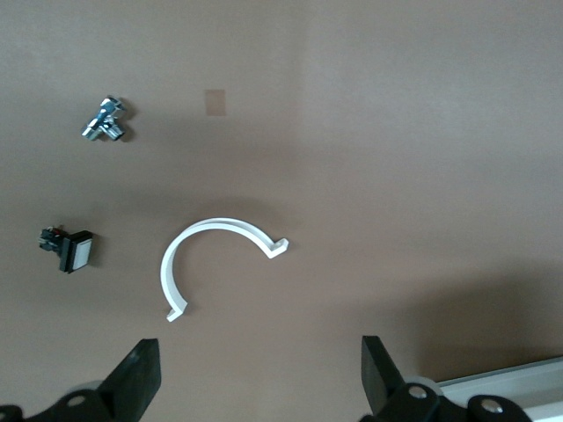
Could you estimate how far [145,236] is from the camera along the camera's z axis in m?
0.451

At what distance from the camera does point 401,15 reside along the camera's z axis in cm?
36.3

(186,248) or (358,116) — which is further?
(186,248)

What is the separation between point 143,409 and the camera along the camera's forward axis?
131mm

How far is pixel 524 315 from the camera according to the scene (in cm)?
47.1

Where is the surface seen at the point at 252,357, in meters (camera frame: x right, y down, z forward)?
(-0.047, 0.213, 0.506)

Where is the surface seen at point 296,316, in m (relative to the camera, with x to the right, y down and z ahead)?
(0.017, 0.145, 0.483)

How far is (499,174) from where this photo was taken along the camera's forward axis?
1.354 ft

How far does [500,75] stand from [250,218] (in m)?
0.333

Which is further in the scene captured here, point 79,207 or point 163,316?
point 163,316

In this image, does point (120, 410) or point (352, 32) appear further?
point (352, 32)

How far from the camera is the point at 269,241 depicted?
1.445ft

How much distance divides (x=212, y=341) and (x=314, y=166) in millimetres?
296

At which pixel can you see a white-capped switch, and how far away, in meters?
(69,249), 0.425 meters

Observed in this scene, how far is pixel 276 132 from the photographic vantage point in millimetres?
405

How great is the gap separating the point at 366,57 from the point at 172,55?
0.217m

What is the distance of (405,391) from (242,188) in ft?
1.137

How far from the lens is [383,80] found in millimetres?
384
